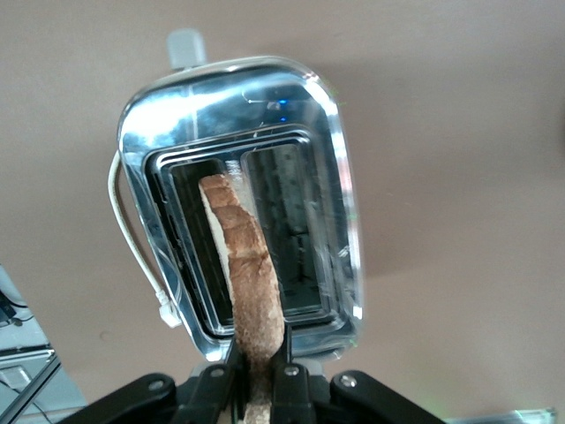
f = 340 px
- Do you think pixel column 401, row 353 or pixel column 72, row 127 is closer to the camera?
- Pixel column 72, row 127
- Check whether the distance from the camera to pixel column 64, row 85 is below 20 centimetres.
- Nope
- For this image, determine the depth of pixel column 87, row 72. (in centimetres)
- About 37.4 centimetres
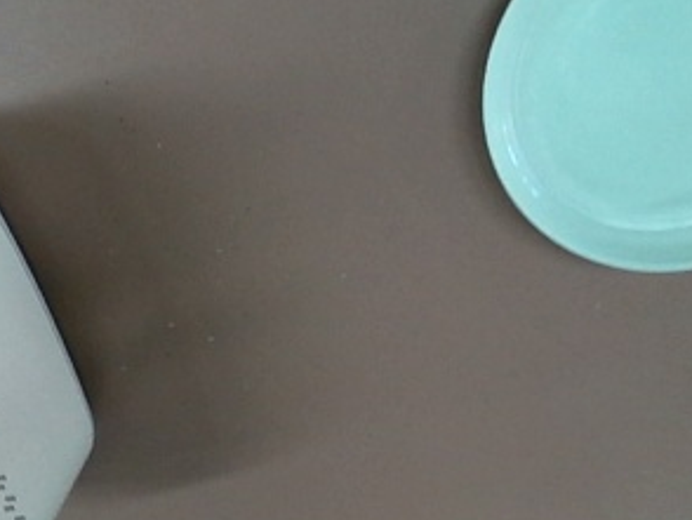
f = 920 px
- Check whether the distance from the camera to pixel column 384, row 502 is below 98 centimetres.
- Yep
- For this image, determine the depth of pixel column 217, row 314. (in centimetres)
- About 57.2 centimetres
